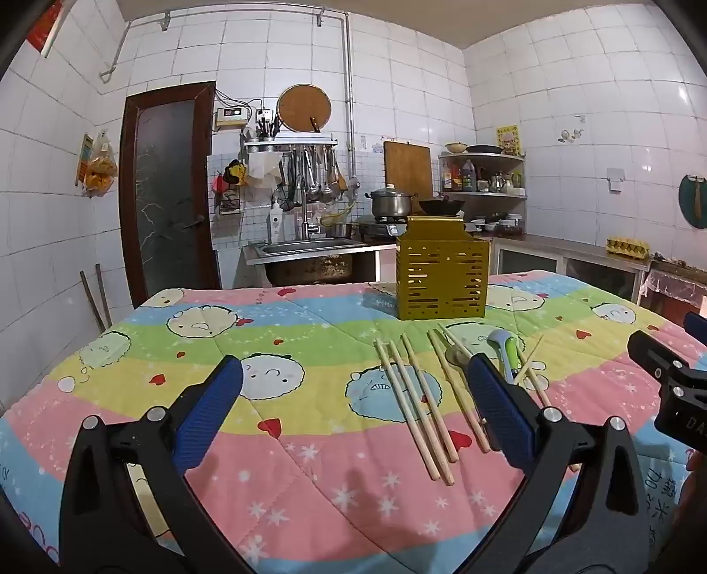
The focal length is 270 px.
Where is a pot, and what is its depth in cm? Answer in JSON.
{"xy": [391, 202], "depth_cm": 152.2}
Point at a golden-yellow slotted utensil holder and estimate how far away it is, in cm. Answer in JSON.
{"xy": [442, 266], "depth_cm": 41.7}
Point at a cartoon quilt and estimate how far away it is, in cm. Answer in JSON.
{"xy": [313, 477], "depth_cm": 15.9}
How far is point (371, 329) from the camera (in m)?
0.405
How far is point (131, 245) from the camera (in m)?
1.296
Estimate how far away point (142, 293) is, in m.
1.385
